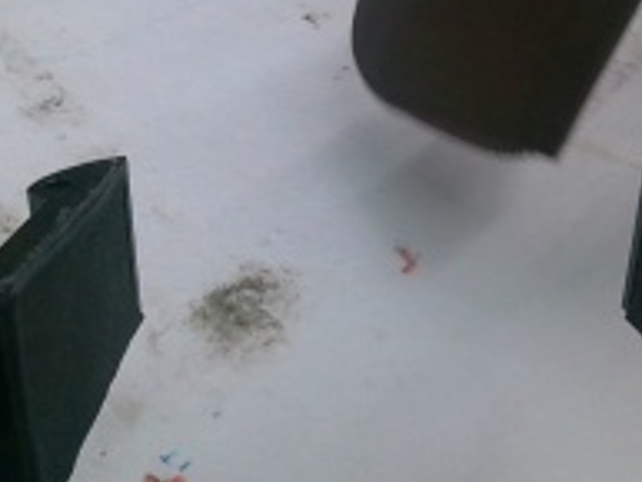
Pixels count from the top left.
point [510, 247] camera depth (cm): 23.8
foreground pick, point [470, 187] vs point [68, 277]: point [68, 277]
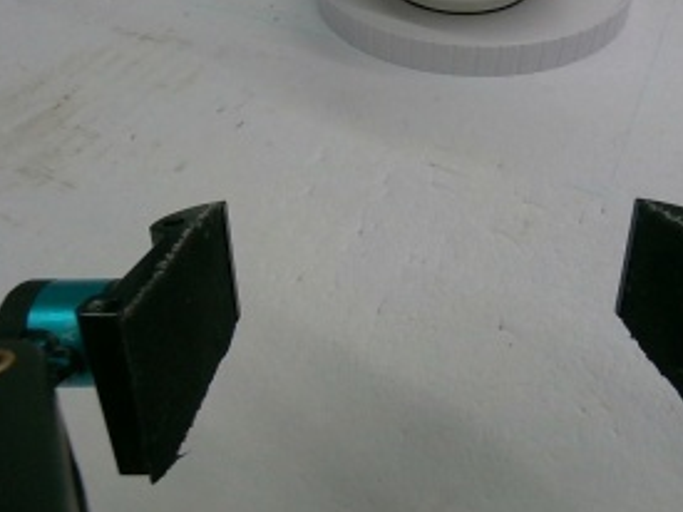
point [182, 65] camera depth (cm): 26.3
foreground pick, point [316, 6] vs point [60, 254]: point [60, 254]
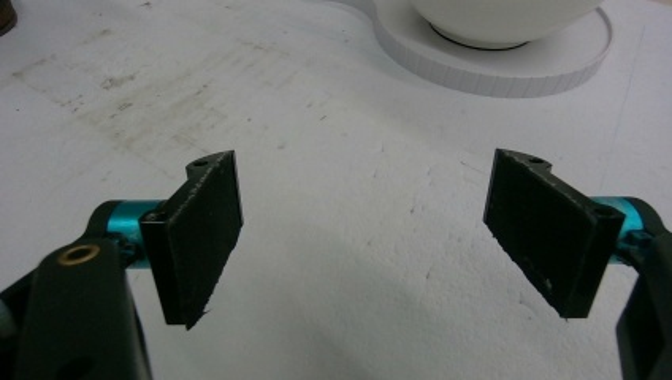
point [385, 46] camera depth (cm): 24.6
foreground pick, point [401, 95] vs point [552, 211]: point [552, 211]
